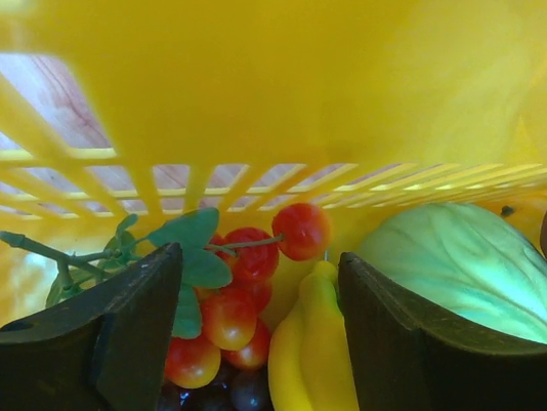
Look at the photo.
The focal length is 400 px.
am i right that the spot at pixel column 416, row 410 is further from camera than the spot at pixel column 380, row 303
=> no
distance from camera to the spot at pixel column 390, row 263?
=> about 7.2 inches
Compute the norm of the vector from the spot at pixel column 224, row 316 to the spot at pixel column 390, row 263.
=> about 3.1 inches
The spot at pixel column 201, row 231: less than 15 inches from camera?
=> yes
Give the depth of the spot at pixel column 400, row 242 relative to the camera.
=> about 7.3 inches
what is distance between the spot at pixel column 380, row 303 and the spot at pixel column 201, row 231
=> about 3.3 inches
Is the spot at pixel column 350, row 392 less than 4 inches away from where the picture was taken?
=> no
